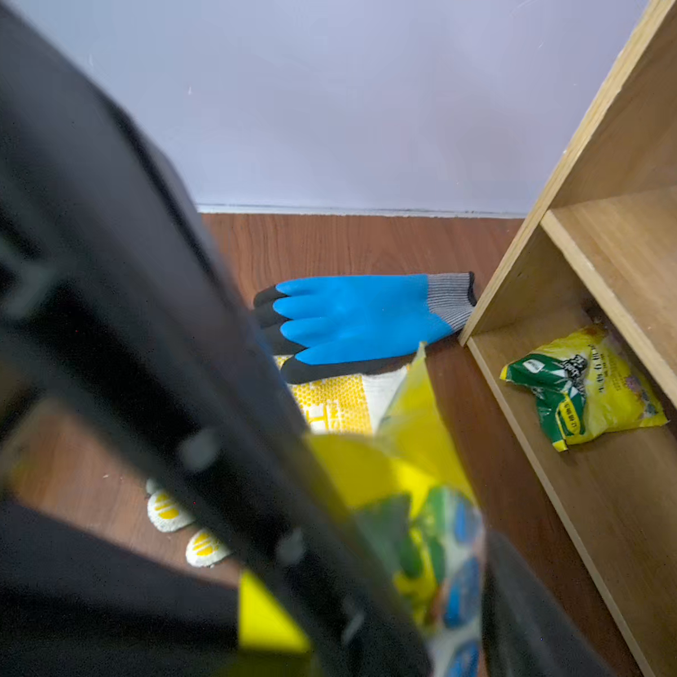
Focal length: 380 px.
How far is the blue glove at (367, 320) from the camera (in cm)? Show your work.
Physical size: about 10.4 cm
Edge pixels: (361, 276), (375, 371)
Size in pixels = sqrt((375 - 361)^2 + (371 - 276)^2) = 96 px
Distance from the camera = focal length * physical size / size in pixels = 380 * 10.4 / 96 = 41.2 cm
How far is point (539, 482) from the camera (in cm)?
35.6
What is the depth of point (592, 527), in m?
0.329
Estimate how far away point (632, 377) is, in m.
0.379
